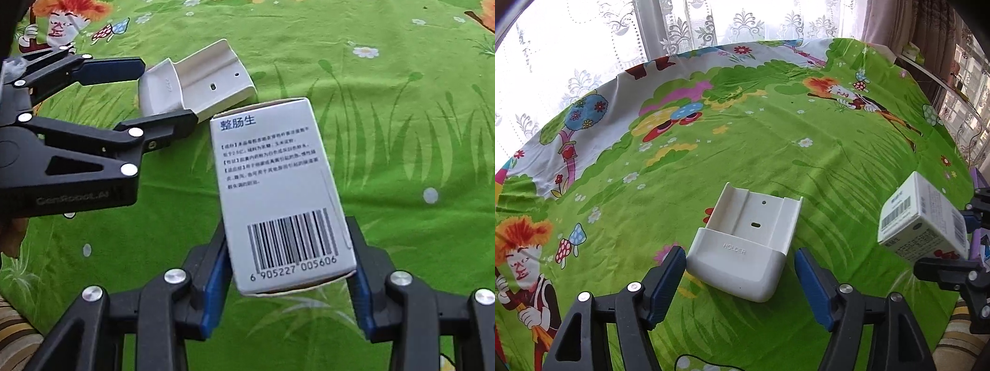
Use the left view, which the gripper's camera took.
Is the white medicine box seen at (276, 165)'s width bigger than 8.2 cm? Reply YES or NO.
NO
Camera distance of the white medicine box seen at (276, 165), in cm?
10.1
